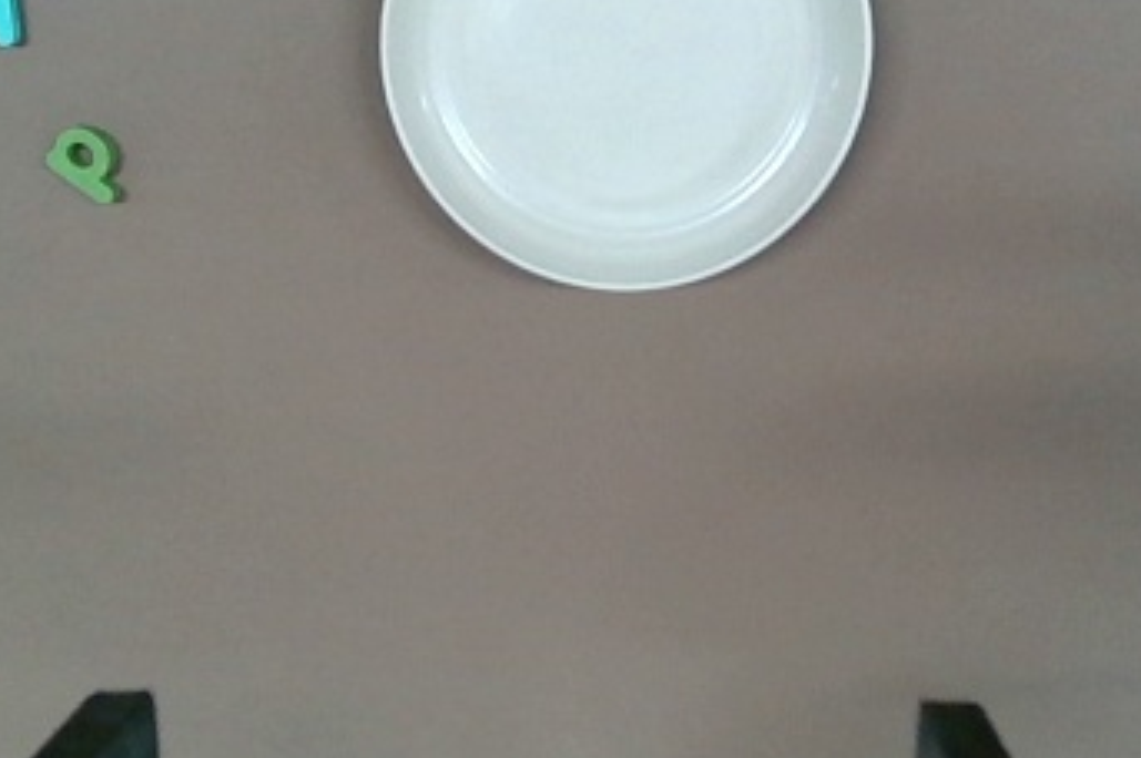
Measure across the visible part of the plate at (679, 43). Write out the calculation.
True size ≈ 19.7 cm
Edge pixels: (380, 43), (869, 43)
Size in the image = 869 - 380 = 489 px
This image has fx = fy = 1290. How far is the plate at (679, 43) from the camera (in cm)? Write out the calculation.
Depth = focal length · true size / size in the image = 1290 · 19.7 / 489 = 52.0 cm
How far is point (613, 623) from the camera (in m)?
0.61
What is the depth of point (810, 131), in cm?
53.7
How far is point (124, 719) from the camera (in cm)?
14.1
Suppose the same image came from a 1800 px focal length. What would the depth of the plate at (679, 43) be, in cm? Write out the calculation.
Depth = focal length · true size / size in the image = 1800 · 19.7 / 489 = 72.5 cm
